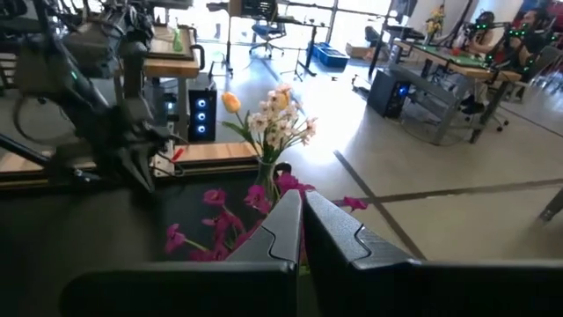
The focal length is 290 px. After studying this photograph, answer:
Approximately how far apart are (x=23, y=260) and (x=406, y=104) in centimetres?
403.6

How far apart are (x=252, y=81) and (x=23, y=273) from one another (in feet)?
12.375

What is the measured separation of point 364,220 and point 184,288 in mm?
2133

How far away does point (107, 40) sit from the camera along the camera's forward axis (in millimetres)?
478

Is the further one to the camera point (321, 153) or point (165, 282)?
point (321, 153)

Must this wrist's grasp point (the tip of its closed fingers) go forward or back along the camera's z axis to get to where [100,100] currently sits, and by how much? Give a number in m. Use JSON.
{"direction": "forward", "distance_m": 0.321}

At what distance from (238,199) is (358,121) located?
115.97 inches

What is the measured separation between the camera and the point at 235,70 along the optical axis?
439.8cm

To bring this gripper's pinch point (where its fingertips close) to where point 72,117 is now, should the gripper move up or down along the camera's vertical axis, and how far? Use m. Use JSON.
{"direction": "up", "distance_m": 0.074}

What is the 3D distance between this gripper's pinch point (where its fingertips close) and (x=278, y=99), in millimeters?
451

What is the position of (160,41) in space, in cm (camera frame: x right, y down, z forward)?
(-81.7, -78.8, 196.4)

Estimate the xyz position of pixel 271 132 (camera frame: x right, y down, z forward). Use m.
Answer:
(-0.015, -0.047, 0.571)

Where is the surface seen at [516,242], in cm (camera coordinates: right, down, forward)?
(172.8, 62.8, 205.5)

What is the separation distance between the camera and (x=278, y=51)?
5240 millimetres

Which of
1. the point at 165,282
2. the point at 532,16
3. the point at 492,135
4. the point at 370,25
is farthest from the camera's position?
the point at 370,25

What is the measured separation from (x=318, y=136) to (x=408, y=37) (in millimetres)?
2017

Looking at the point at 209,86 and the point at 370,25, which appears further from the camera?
the point at 370,25

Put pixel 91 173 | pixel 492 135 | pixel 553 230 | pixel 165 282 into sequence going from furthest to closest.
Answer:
1. pixel 492 135
2. pixel 553 230
3. pixel 91 173
4. pixel 165 282

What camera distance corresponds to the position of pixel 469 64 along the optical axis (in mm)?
2946

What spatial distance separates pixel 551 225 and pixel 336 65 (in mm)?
3747

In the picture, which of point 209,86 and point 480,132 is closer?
point 209,86

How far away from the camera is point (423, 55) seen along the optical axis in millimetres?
3278

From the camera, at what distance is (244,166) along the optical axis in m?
0.885

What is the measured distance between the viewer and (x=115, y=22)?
0.531 metres

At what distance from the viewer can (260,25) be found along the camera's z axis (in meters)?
4.842

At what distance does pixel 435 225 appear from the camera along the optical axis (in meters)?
2.090

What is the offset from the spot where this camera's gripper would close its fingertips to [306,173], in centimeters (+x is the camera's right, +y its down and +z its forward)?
(22.1, 13.0, 230.1)
